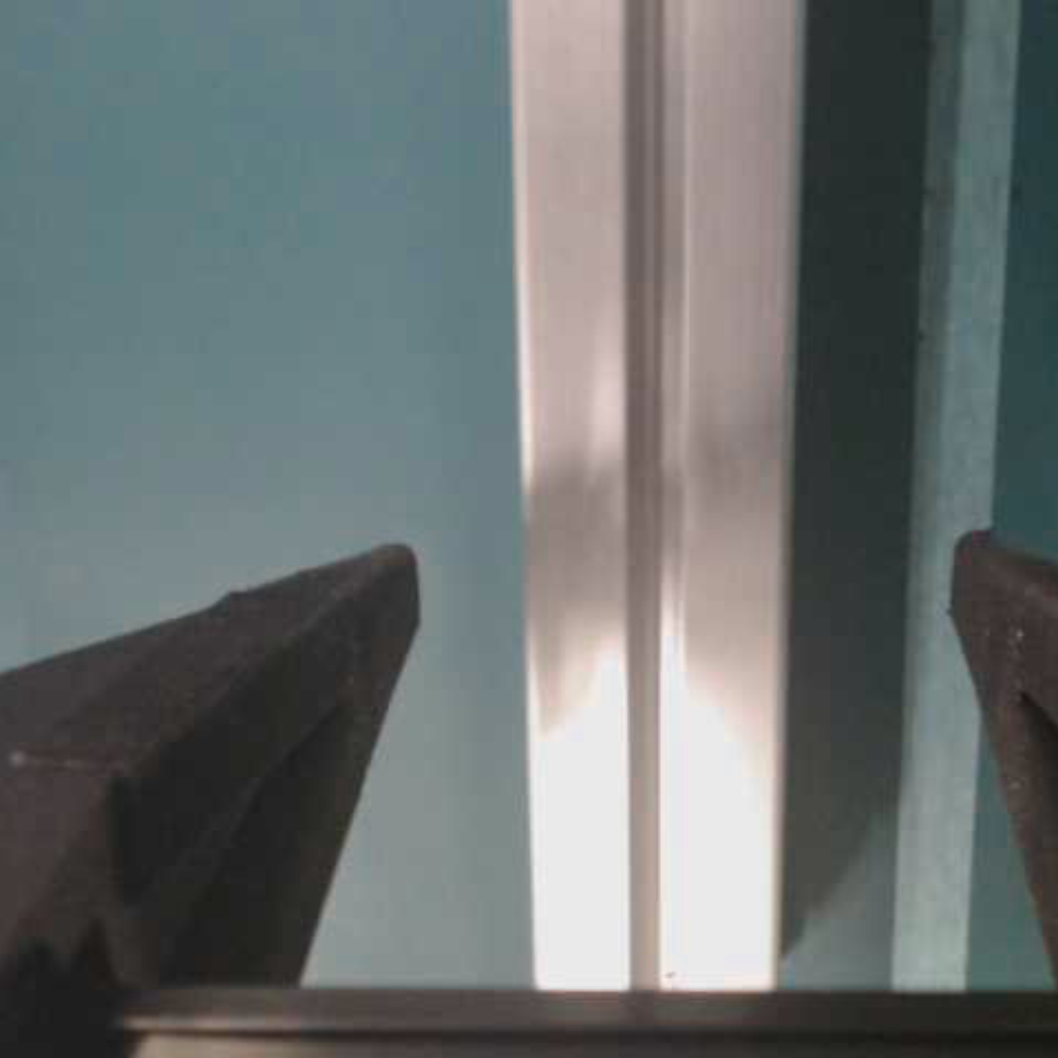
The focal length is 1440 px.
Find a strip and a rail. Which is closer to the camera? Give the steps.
Strip: pixel (953, 509), depth ≈ 20.1 cm
Rail: pixel (654, 509), depth ≈ 15.2 cm
Comparison: 15.2 < 20.1
Closer to the camera: rail
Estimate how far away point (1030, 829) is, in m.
0.135
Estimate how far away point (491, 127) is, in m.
0.194
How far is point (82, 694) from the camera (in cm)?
9.9
